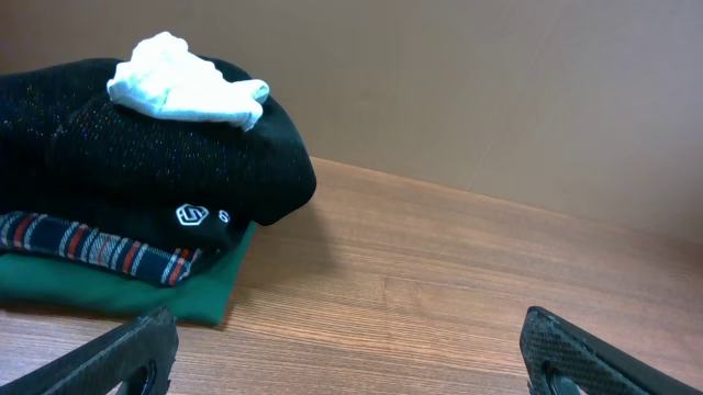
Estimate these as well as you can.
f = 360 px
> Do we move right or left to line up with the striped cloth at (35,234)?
left
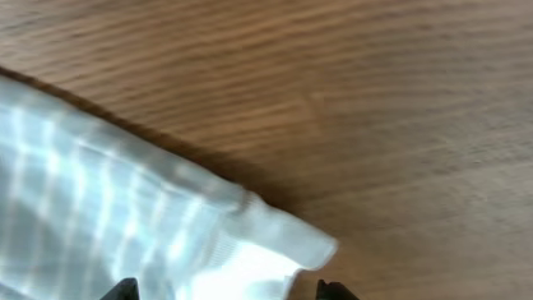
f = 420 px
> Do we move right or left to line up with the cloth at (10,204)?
left
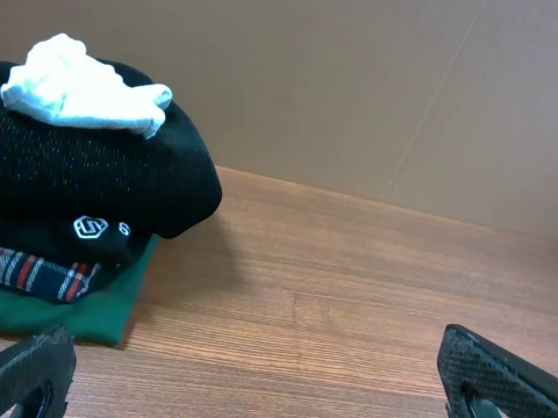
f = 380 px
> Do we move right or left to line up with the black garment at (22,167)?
left
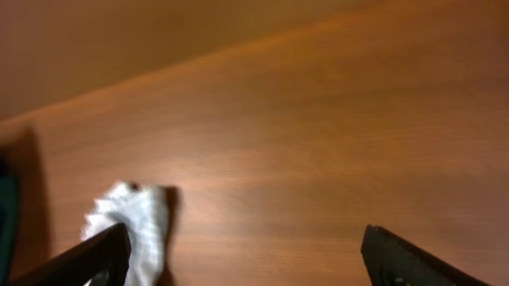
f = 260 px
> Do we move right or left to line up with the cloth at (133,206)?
left
